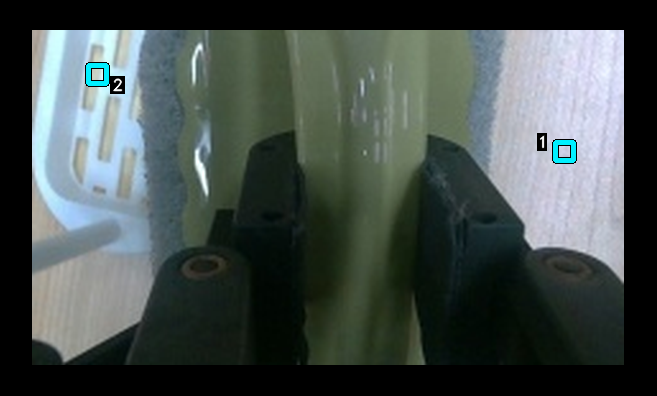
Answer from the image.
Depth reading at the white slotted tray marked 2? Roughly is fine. roughly 0.18 m
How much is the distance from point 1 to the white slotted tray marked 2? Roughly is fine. roughly 0.16 m
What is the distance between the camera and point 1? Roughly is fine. roughly 0.18 m
